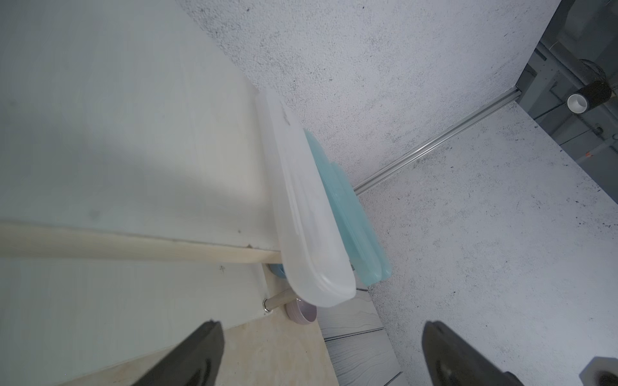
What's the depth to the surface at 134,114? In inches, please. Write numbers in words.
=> Three inches.
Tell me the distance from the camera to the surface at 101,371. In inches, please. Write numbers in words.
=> Nine inches.
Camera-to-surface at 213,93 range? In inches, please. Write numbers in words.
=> Six inches.
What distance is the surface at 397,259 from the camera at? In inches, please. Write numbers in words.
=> Thirty-one inches.
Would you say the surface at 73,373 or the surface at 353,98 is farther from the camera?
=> The surface at 353,98.
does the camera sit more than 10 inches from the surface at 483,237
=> Yes.
